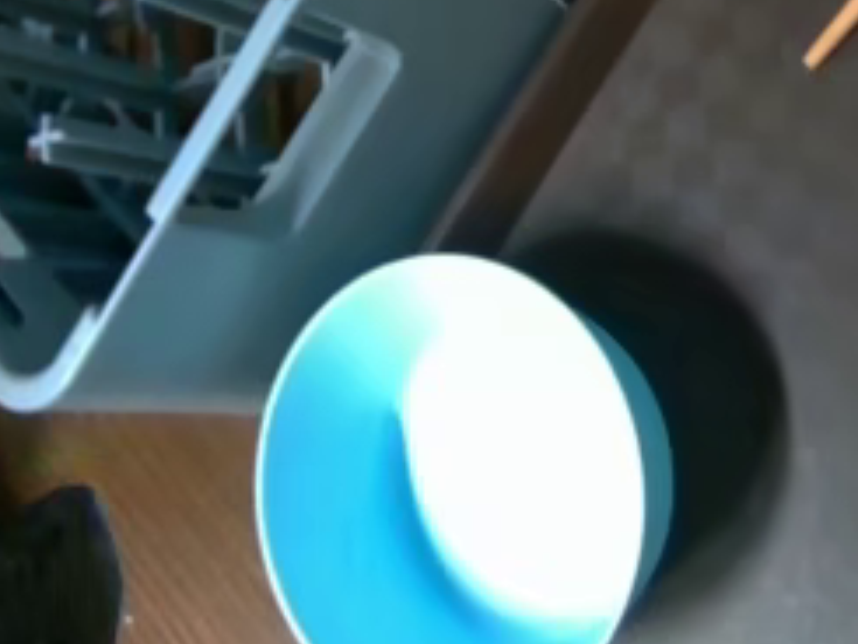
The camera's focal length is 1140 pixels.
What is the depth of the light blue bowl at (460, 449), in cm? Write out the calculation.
Actual size ~ 11.3 cm
Edge pixels: (279, 380), (625, 611)
Size in the image = sqrt((625 - 279)**2 + (611 - 380)**2) = 416 px
Depth = focal length * actual size / size in the image = 1140 * 11.3 / 416 = 31.0 cm
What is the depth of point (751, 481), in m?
0.30
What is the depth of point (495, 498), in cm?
32.9
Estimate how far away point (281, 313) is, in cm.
32.6
